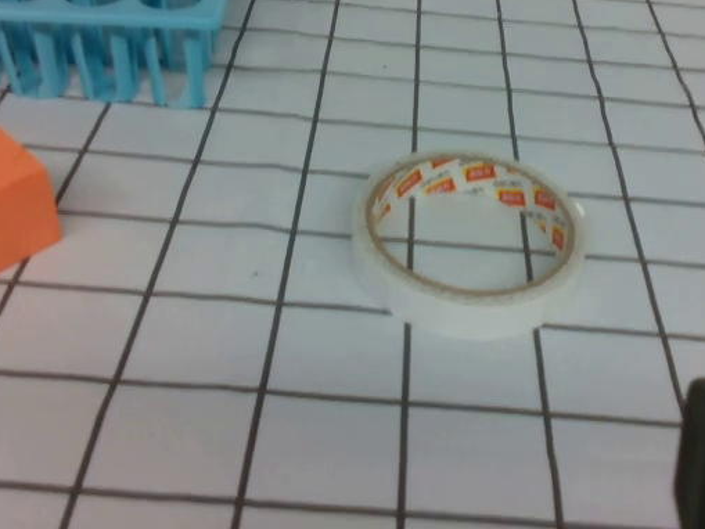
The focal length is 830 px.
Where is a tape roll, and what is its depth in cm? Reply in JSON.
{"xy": [442, 308], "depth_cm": 32.2}
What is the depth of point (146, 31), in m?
0.395
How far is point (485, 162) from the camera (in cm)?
38.8
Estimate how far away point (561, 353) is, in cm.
33.0
